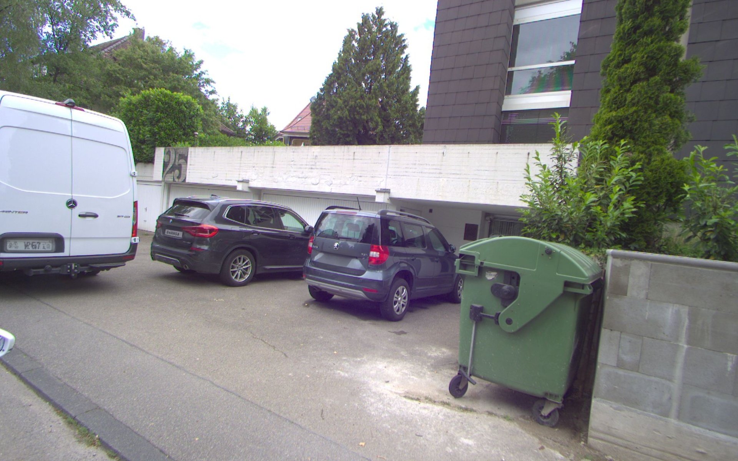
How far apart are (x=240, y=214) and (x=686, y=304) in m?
6.62

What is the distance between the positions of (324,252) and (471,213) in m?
6.25

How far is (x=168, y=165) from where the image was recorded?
15.1 metres

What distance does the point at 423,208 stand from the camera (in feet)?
38.9

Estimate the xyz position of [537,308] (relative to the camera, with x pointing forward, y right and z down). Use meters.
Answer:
(2.91, 1.28, 0.50)

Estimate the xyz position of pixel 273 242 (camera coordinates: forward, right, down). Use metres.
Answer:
(7.85, -2.01, 0.04)

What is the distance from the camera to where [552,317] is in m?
2.94

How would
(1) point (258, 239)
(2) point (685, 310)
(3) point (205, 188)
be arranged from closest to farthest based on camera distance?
(2) point (685, 310) < (1) point (258, 239) < (3) point (205, 188)

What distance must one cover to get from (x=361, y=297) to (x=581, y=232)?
301cm

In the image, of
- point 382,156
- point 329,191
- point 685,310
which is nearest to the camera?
point 685,310

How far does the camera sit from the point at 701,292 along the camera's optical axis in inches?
98.6

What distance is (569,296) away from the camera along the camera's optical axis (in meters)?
2.90

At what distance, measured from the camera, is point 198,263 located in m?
6.66

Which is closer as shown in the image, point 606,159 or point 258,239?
point 606,159

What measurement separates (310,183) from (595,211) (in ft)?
28.1

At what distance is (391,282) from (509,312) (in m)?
2.76

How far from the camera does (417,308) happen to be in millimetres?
7094

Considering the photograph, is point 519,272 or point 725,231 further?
point 725,231

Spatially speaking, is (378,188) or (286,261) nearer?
(286,261)

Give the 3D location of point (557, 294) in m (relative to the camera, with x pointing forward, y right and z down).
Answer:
(2.84, 1.40, 0.39)

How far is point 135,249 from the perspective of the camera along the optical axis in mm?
6085

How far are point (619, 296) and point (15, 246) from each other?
21.9ft

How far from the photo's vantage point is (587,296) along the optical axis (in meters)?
2.78
